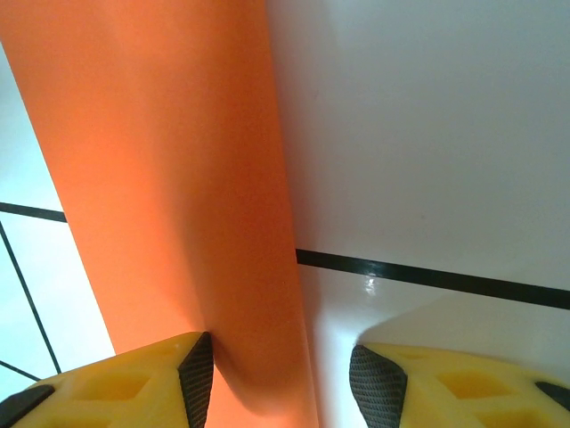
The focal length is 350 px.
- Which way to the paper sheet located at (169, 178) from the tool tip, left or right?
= left
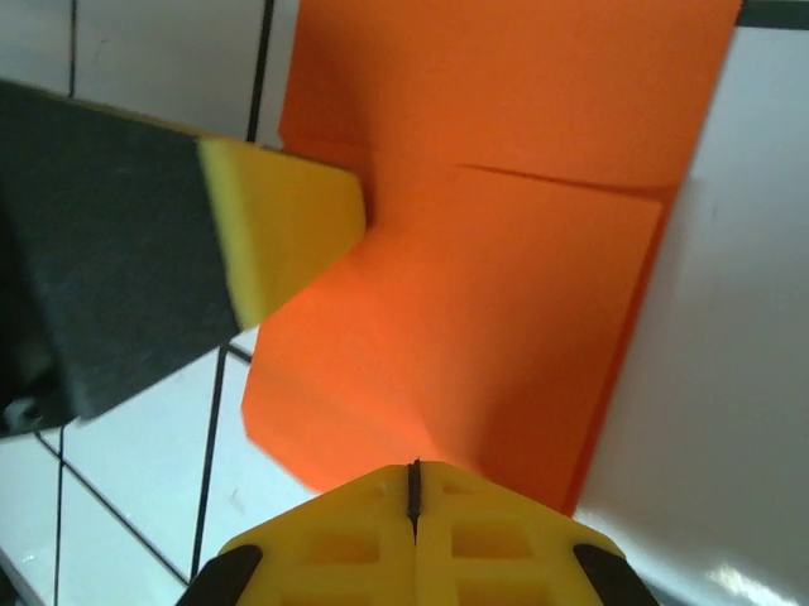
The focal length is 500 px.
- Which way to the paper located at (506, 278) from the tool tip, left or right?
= right
